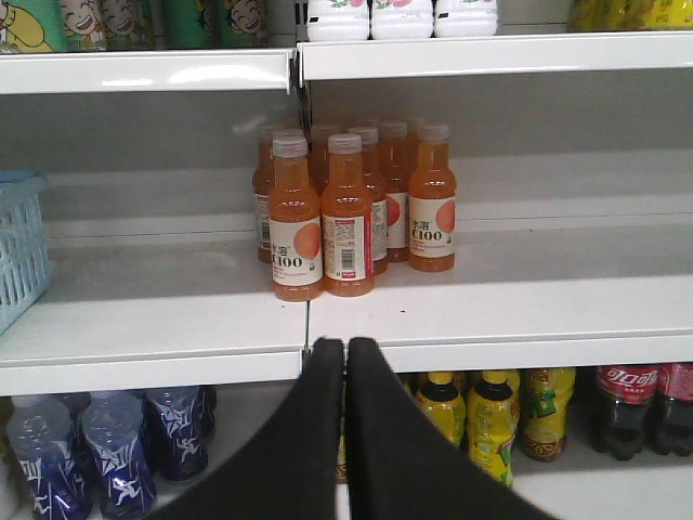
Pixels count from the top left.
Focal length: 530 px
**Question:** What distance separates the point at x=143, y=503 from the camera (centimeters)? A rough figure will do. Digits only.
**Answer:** 71

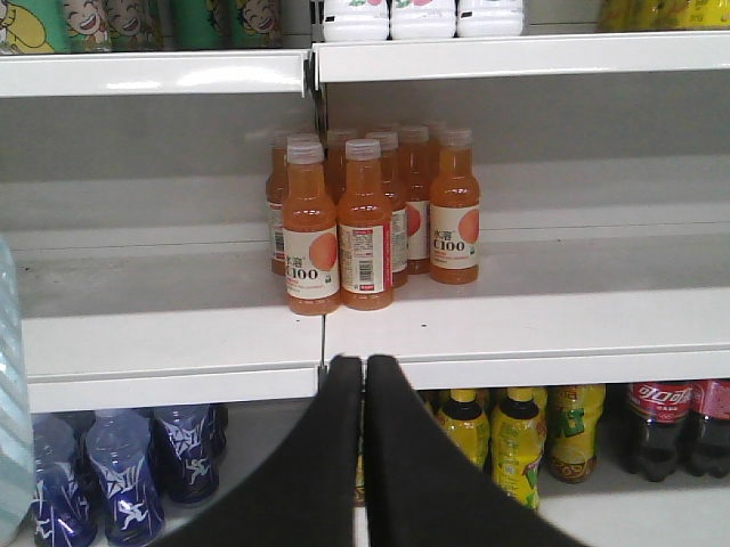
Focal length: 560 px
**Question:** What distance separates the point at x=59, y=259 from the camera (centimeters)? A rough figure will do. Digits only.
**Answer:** 86

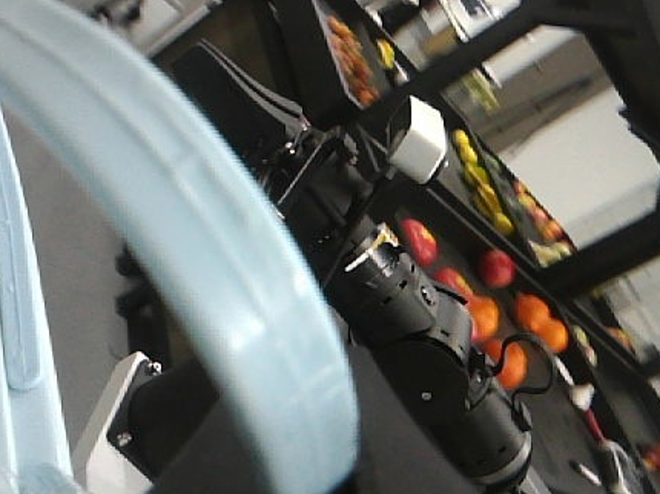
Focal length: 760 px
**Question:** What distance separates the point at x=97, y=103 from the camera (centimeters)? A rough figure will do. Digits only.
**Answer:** 8

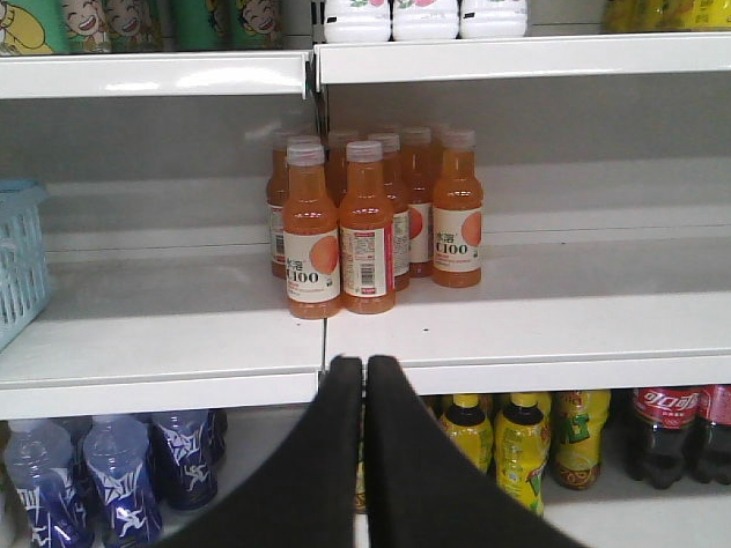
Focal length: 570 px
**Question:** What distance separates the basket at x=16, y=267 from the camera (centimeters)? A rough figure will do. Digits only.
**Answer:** 62

